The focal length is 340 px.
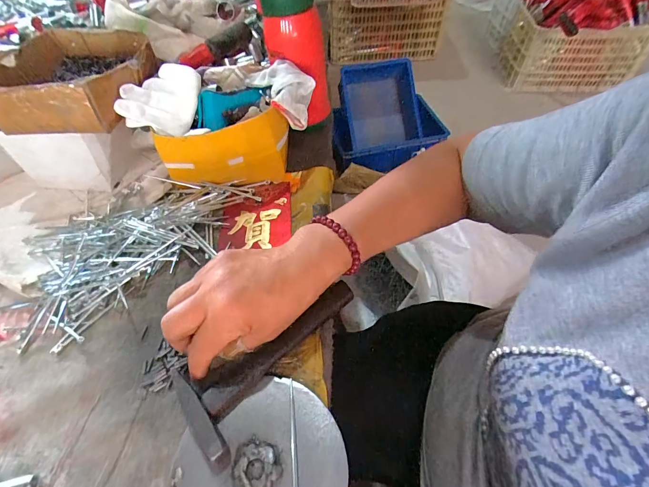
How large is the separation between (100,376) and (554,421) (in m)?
0.360

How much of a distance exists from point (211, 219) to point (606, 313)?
1.213 ft

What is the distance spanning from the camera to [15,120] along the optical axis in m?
0.364

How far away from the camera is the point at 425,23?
6.133 ft

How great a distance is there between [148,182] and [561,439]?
1.631ft

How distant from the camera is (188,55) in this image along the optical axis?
51.1 centimetres

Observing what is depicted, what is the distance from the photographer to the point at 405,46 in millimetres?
1920

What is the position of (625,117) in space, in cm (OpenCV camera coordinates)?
(18.4, -7.9, 21.8)

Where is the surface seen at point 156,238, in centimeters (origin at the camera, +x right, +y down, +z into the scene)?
(-19.4, -0.6, 37.6)

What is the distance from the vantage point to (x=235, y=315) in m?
0.255

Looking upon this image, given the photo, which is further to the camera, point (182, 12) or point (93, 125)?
point (182, 12)

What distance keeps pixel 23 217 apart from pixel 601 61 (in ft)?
7.258

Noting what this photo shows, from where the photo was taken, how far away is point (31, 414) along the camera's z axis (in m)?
0.288

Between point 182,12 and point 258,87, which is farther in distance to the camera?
point 182,12

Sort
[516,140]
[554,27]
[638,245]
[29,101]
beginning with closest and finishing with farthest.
[638,245]
[516,140]
[29,101]
[554,27]

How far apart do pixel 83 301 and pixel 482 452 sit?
0.412 meters

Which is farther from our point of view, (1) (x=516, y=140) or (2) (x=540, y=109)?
(2) (x=540, y=109)

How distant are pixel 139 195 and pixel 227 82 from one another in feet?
0.645

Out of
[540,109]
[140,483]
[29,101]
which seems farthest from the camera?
[540,109]

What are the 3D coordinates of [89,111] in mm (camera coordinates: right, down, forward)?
(-264, -148, 355)

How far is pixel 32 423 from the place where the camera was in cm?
28.3

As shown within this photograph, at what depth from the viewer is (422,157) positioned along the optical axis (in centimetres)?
34.8

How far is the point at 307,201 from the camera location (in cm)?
42.1
